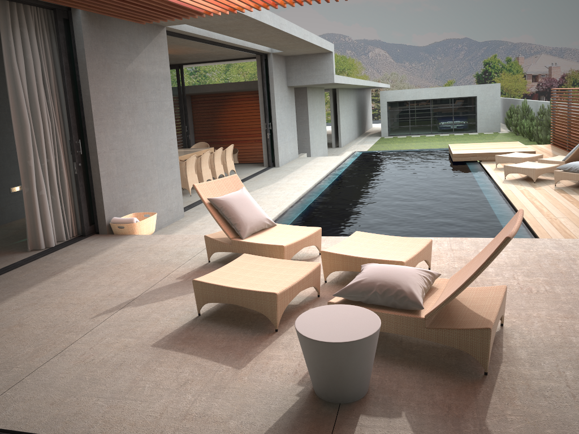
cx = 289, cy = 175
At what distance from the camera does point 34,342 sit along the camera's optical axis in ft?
11.9

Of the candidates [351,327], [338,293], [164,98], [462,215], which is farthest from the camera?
[164,98]

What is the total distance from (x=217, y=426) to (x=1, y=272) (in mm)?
3812

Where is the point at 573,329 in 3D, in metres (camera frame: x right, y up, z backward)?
(1.88, -1.02, -3.31)

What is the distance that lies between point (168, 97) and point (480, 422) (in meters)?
7.10

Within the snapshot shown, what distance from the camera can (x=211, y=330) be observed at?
3639 mm

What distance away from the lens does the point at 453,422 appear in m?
2.46

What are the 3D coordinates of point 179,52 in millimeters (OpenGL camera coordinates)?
(-2759, 3068, -12533)

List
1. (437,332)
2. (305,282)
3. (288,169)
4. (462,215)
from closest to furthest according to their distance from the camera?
(437,332) → (305,282) → (462,215) → (288,169)

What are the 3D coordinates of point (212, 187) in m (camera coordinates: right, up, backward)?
(-0.82, -0.14, -5.34)

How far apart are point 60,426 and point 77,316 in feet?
4.98

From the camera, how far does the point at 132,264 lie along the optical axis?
5.34 m

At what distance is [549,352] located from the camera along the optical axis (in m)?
3.05

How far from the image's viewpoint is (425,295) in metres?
3.34

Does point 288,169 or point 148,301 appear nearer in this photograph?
point 148,301

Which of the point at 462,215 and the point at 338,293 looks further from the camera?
the point at 462,215

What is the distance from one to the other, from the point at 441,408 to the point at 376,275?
0.92 metres

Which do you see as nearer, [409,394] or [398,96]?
[409,394]

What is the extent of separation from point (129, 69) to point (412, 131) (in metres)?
25.0

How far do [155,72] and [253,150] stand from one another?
11555 mm

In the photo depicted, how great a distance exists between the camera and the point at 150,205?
7769 millimetres

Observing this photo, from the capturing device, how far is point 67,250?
607cm

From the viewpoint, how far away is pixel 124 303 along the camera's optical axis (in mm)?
4259
